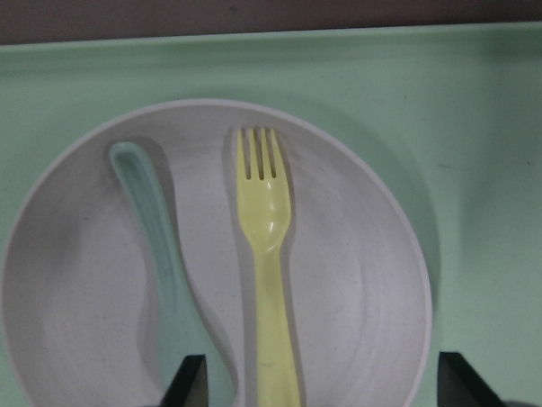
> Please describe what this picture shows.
A yellow fork and a grey-green utensil lie in a pale round dish on a light green surface, with dark gripper fingertips visible at the bottom edge.
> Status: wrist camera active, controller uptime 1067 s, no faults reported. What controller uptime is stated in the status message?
The stated controller uptime is 1067 s.
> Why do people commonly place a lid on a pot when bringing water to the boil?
A lid retains heat and steam, so the water boils sooner.
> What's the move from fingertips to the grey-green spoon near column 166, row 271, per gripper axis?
74 millimetres left, 27 millimetres up, 51 millimetres forward
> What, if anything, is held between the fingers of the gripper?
Nothing
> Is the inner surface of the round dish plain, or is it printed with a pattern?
Plain, with no printed pattern
